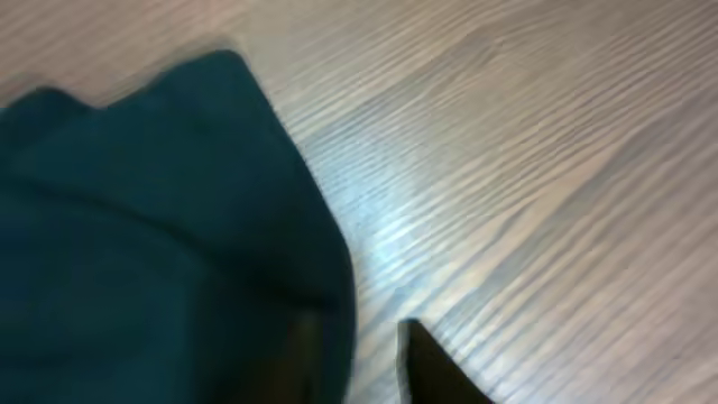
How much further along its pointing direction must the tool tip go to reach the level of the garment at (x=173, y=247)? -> 8.7 centimeters
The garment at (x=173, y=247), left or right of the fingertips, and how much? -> Left: 9.6 centimeters
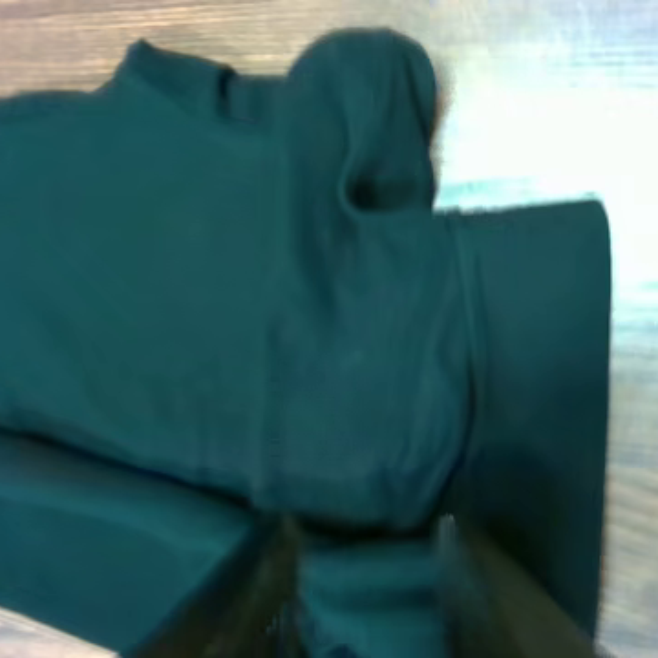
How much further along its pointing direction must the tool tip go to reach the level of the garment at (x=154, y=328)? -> 21.8 centimeters
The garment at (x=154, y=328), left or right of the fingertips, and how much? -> Left: 11.6 centimeters
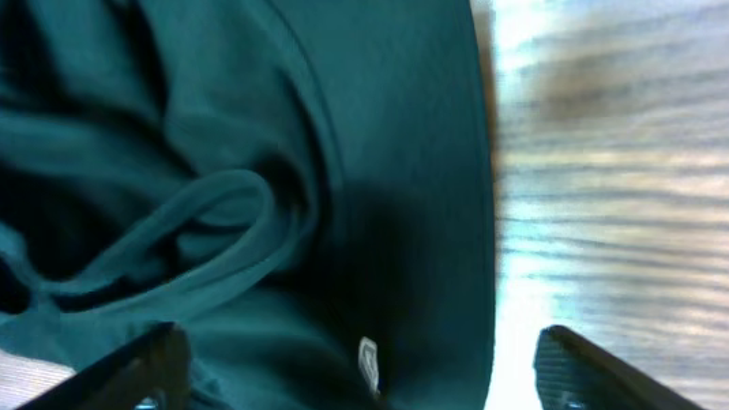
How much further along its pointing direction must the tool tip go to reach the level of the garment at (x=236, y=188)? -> 4.5 centimeters
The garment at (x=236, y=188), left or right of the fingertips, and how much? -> Left: 3.7 centimeters
